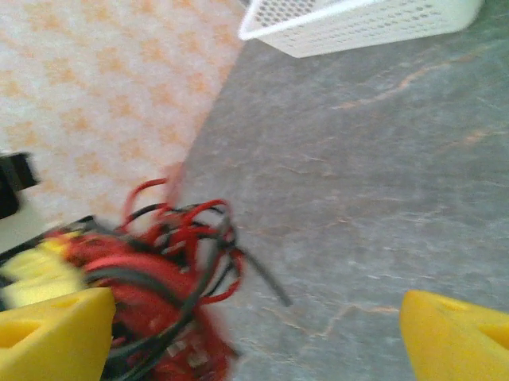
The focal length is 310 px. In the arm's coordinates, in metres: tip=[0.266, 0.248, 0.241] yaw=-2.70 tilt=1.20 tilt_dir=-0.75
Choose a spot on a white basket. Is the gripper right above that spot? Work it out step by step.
White basket: pixel (303, 28)
Spot straight below the gripper: (470, 358)
Offset right in the picture ~ -0.041 m
Offset up in the picture ~ 0.378 m
Picture right, in the arm's axes = (cos(yaw), sin(yaw)) = (cos(-2.70), sin(-2.70)) = (-0.904, -0.427)
Picture up, in the arm's axes = (-sin(yaw), cos(yaw)) = (0.427, -0.904)
Move = offset right * picture right + offset up * picture up = -0.041 * (-0.904, -0.427) + 0.378 * (0.427, -0.904) = (0.198, -0.324) m
Target = tip + move = (0.266, 0.248) + (0.198, -0.324) = (0.464, -0.076) m
Length of the move = sqrt(0.198**2 + (-0.324)**2) = 0.380 m
Lined up (within 0.02 m)? 0.380 >= 0.02, so no
